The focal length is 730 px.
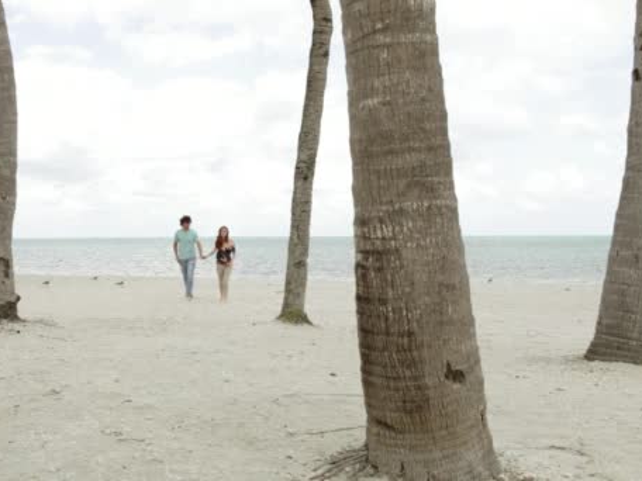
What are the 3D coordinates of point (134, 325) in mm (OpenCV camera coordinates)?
(-2859, 1307, 11064)

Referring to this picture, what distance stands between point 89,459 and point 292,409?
1774 millimetres

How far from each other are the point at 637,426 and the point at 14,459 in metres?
4.65

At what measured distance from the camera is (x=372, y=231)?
3966 mm

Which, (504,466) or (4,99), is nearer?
(504,466)

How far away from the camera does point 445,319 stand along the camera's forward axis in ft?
13.0

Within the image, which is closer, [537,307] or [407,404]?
[407,404]

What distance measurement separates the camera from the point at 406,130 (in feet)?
12.7

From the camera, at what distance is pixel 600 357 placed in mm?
8854

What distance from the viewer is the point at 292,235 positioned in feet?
39.7

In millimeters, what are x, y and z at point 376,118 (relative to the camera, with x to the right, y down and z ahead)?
(295, -648, 3912)

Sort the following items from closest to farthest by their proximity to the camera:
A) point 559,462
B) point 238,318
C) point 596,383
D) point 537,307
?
1. point 559,462
2. point 596,383
3. point 238,318
4. point 537,307

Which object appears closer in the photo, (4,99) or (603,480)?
(603,480)

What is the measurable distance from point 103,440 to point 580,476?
309 cm

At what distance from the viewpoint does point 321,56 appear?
39.0ft

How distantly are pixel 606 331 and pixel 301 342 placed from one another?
3.80 meters

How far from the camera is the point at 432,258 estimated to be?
3.91 m

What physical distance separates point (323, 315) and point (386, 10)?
477 inches

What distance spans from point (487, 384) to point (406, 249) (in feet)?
13.2

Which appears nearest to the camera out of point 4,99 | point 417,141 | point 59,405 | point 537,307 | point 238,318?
point 417,141

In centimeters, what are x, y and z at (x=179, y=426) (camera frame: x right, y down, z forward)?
(-103, 136, 529)

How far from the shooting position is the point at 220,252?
17529 mm

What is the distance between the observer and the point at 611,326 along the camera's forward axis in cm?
880
